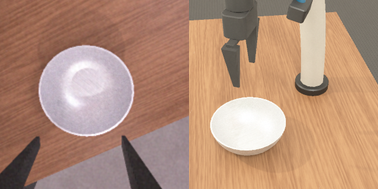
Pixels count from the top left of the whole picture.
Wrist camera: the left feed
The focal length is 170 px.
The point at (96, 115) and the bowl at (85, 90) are 5.4 cm apart.
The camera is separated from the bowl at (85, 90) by 35.4 cm.
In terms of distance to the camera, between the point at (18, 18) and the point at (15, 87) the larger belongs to the point at (15, 87).
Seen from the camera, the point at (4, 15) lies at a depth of 30.5 cm.
